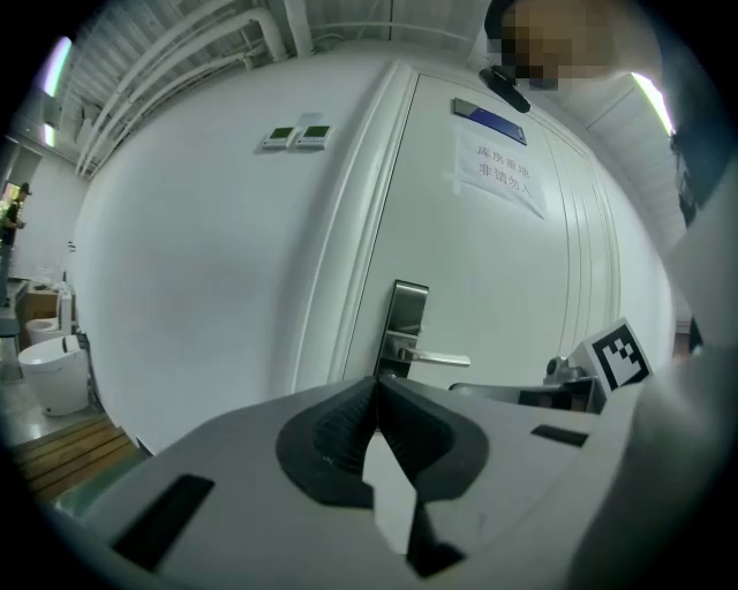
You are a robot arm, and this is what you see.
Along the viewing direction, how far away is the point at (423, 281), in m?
0.345 meters.
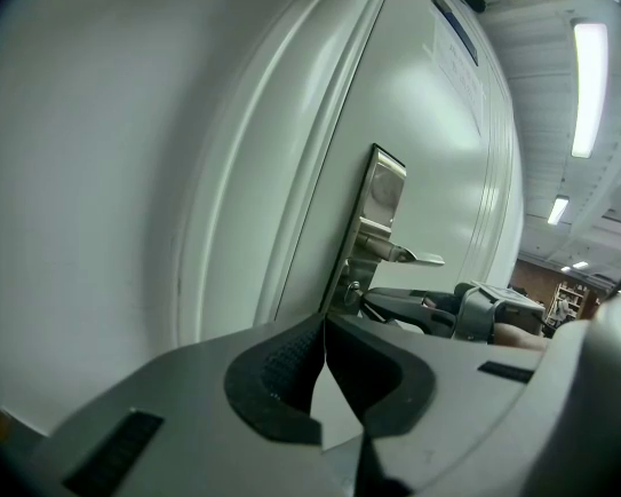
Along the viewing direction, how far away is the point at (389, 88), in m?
0.175 meters.
